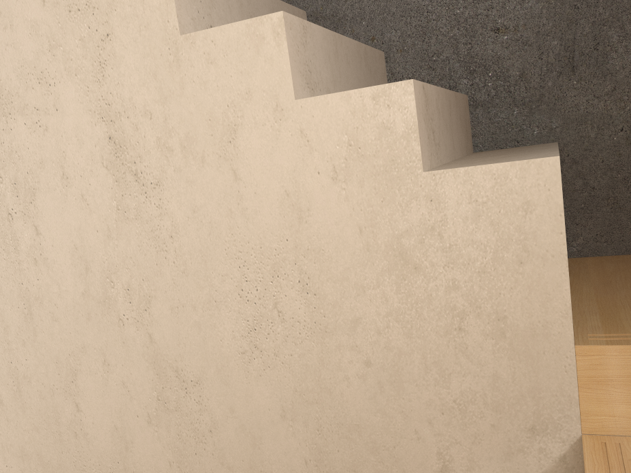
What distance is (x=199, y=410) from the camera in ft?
4.91

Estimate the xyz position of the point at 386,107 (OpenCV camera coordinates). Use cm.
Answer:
(14, -26, 119)

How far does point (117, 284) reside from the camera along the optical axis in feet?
4.99

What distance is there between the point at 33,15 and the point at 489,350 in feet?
4.30

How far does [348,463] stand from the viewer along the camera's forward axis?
1368mm

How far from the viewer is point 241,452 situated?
4.82 feet

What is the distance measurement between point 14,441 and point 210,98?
119 cm

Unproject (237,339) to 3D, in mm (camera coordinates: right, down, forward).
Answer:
(-182, 242, 1417)

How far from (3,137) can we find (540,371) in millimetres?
1411

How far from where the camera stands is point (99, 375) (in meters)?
1.60

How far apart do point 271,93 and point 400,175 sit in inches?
12.8

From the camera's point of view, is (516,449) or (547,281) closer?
(547,281)

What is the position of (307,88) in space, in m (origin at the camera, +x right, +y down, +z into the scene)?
(-0.02, -0.33, 1.33)

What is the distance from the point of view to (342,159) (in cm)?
125

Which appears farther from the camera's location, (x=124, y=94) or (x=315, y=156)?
(x=124, y=94)

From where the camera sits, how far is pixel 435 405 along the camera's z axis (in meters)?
1.27

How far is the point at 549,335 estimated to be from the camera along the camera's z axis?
1156mm

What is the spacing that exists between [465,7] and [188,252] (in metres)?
1.15

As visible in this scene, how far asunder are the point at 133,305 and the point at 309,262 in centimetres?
50

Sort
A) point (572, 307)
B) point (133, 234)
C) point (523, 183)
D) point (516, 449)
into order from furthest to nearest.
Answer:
point (133, 234), point (572, 307), point (516, 449), point (523, 183)

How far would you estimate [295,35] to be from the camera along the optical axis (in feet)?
4.24

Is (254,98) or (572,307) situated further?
(572,307)

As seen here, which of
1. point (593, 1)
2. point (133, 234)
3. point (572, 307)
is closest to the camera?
point (572, 307)
